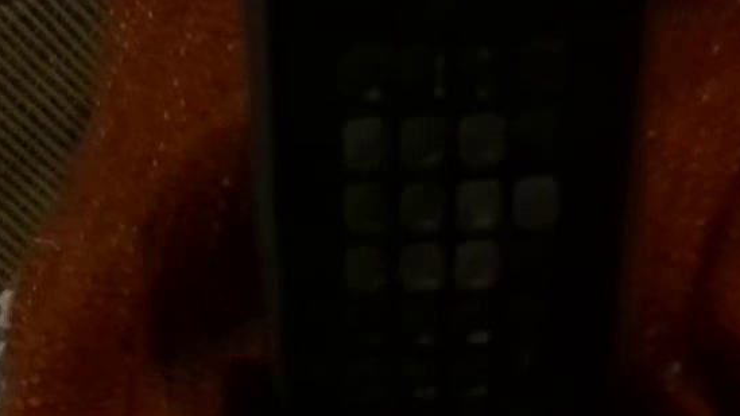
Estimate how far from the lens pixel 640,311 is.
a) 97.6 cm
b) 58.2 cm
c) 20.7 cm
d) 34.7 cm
c
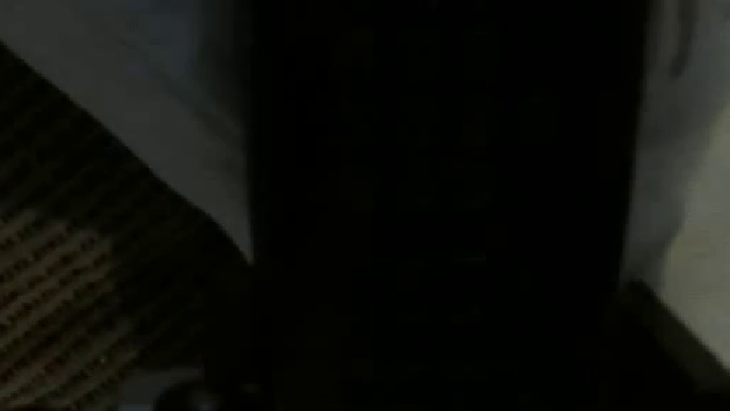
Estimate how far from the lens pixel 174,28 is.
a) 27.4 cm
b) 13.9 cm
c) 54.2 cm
b
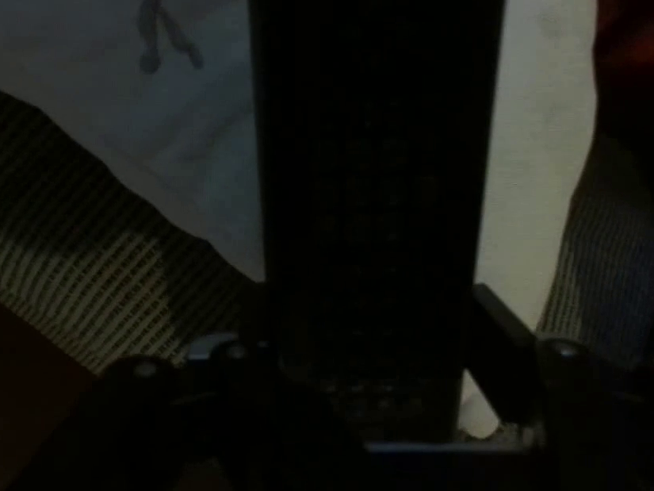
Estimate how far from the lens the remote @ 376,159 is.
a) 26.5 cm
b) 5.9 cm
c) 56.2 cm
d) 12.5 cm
d
